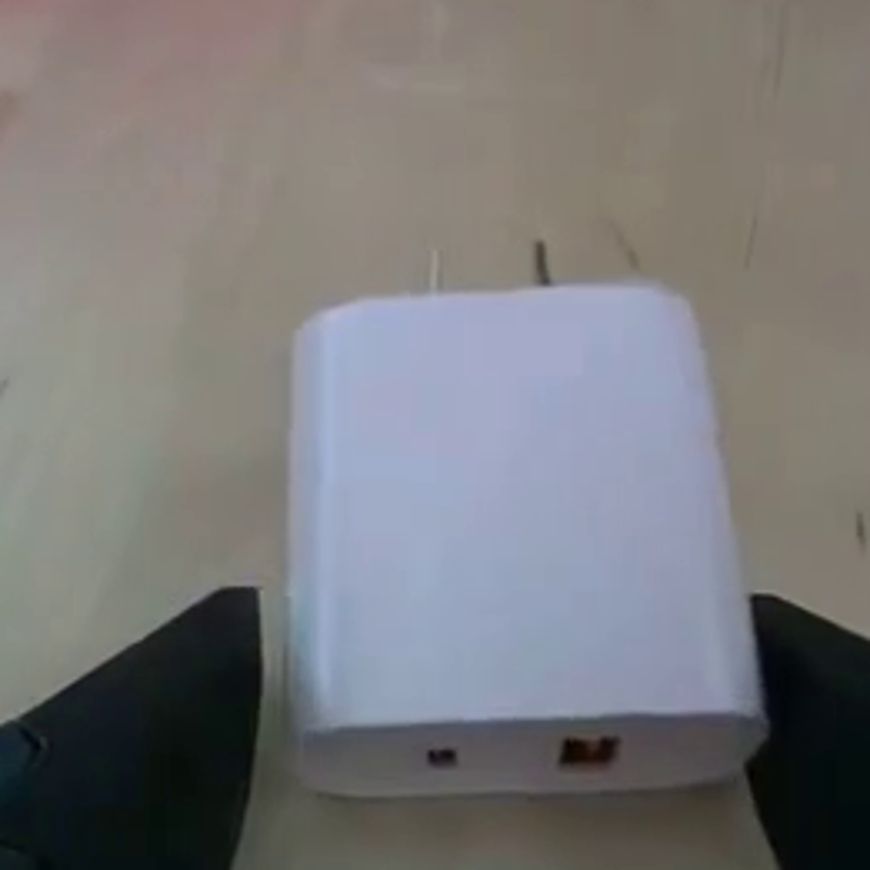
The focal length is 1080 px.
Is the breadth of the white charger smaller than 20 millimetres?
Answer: No.
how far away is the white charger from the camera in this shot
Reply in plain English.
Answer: Roughly 92 millimetres.
